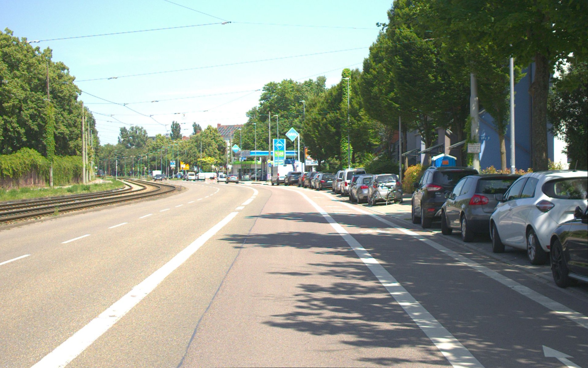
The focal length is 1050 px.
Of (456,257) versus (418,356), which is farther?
(456,257)

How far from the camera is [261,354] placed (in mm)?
8905

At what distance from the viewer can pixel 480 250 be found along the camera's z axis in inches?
854

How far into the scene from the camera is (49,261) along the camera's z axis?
721 inches

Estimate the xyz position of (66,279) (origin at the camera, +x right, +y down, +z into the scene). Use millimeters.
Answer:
(-3228, 1414, 15041)

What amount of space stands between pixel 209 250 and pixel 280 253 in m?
1.39

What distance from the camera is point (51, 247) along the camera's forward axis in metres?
21.5

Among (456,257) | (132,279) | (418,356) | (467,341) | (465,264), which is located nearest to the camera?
(418,356)

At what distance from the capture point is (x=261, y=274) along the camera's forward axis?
15.6 metres

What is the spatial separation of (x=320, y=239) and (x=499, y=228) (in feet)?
16.3

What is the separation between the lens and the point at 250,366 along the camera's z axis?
839 cm

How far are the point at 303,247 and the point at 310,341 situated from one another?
1157cm

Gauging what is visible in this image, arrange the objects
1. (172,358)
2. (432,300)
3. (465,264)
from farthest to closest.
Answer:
(465,264) > (432,300) > (172,358)

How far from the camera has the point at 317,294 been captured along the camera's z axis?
13337 mm

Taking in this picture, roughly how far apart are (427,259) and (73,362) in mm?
11440

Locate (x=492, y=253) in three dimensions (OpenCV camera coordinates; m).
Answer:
(3.93, 1.42, 20.50)

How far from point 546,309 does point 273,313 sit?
3.44m

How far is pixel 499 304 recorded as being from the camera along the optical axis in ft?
42.2

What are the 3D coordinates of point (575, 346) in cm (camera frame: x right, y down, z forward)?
(266, 154, 985)

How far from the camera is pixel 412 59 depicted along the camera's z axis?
5554 cm

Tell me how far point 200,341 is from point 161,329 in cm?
73

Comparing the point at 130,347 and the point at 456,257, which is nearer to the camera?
the point at 130,347

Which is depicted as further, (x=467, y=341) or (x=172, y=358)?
(x=467, y=341)
